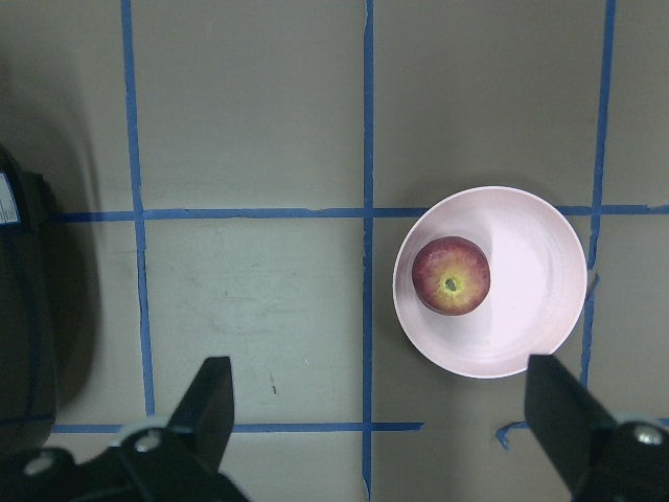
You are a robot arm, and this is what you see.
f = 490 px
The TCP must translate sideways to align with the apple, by 8 centimeters right.
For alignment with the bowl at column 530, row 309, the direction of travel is right.
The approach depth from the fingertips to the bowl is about 35 centimeters.
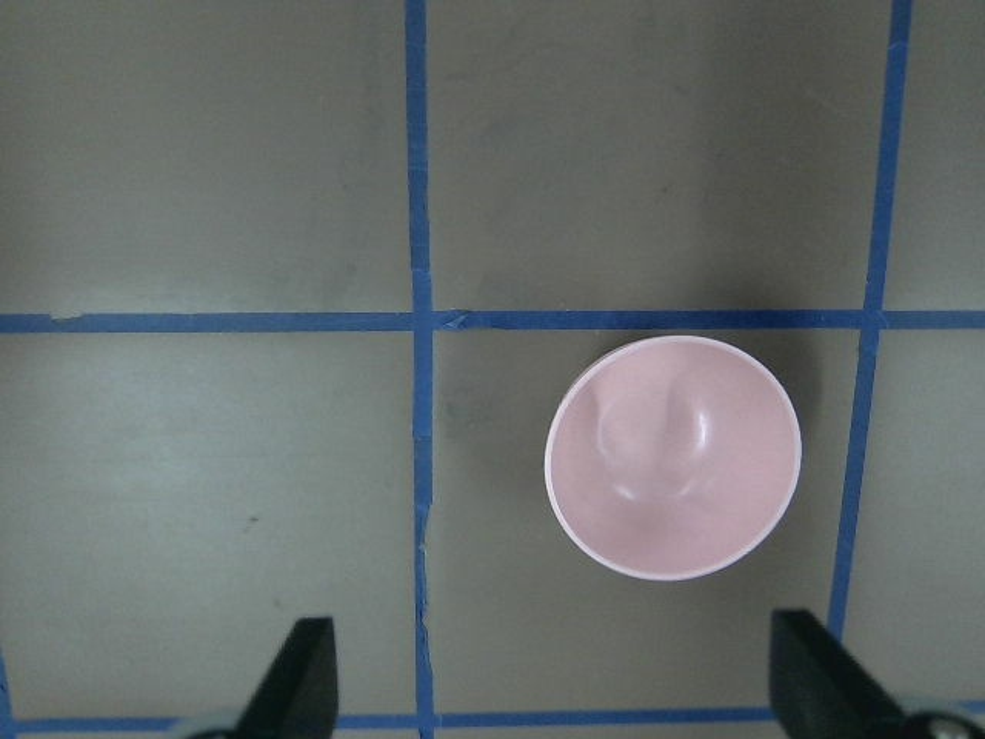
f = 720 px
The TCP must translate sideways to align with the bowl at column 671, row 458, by 8 centimeters right.
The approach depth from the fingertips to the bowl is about 23 centimeters.
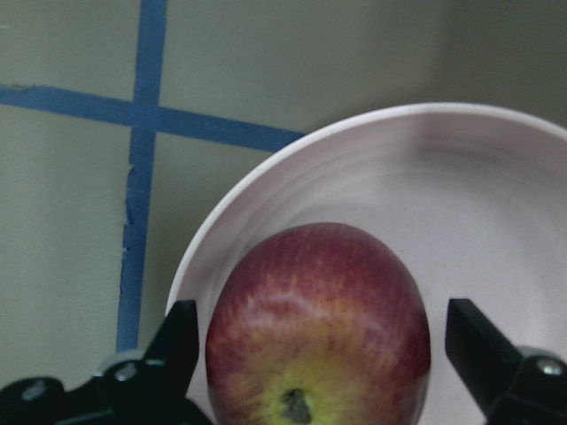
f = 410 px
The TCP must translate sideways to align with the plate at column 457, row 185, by 5 centimeters right.
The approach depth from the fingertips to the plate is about 1 centimeter.
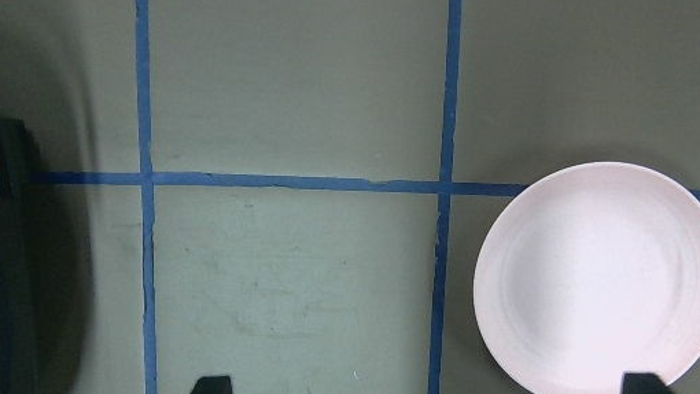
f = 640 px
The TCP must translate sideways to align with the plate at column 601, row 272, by 16 centimeters right.
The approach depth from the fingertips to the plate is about 36 centimeters.
